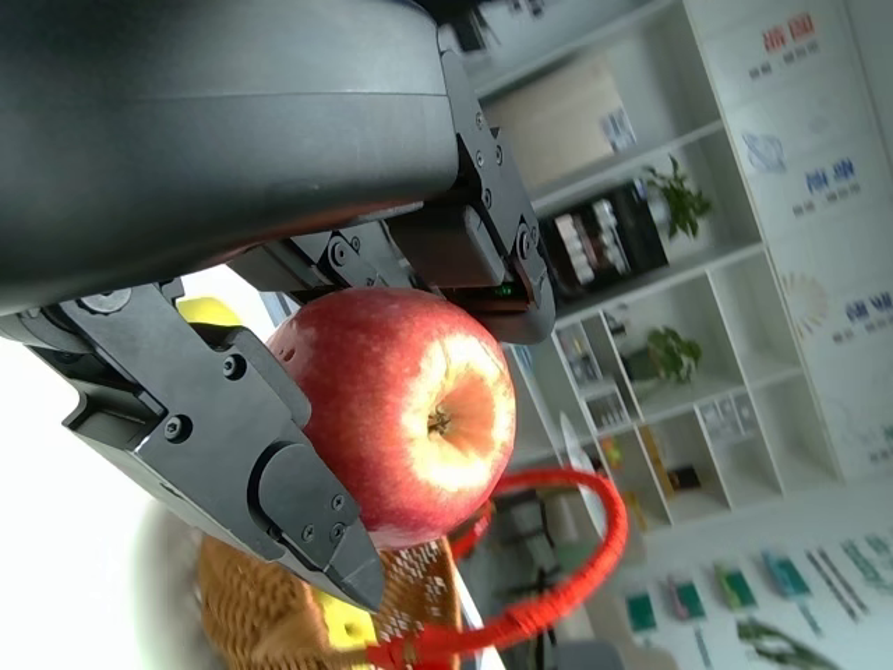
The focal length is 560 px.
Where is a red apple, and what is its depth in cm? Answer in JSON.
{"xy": [405, 380], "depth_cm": 12.7}
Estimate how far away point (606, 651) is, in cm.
241.9
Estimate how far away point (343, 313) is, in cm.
13.8
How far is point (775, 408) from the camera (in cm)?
359.5
